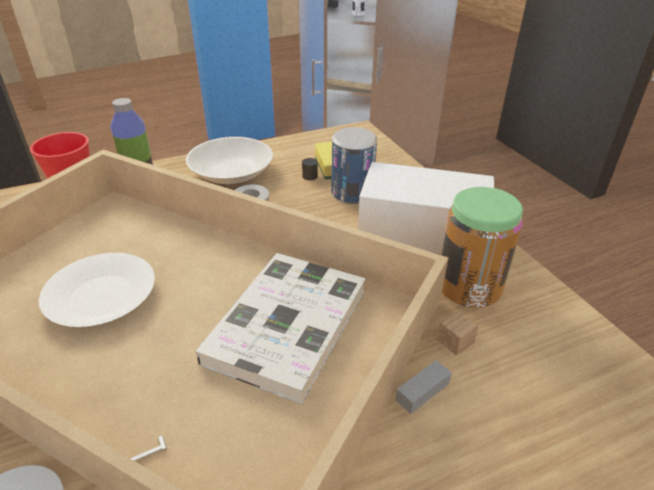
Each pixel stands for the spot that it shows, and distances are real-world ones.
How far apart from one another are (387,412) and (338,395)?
55 millimetres

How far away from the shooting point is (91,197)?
34.37 inches

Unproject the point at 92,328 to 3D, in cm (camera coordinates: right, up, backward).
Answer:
(-29.3, -10.5, -65.4)

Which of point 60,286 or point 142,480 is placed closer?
point 142,480

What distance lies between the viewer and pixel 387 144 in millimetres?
1065

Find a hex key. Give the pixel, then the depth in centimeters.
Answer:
(152, 452), 51.7 centimeters

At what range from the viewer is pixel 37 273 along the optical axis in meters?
0.73

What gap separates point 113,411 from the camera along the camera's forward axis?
559mm

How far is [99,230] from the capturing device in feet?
2.68

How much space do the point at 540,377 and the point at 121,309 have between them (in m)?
0.52

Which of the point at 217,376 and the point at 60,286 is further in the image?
the point at 60,286

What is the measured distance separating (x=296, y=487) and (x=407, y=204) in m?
0.41

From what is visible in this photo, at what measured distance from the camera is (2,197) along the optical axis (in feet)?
2.95

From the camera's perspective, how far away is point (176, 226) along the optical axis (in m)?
0.83

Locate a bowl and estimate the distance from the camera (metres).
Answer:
(229,159), 0.999 metres

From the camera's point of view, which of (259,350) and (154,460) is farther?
(259,350)

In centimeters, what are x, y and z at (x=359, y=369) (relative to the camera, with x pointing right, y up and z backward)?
(3.7, -14.4, -60.5)

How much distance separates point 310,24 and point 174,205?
1.34 meters

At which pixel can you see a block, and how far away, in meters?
[423,386], 0.566 meters

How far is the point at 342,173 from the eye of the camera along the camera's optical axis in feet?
2.79
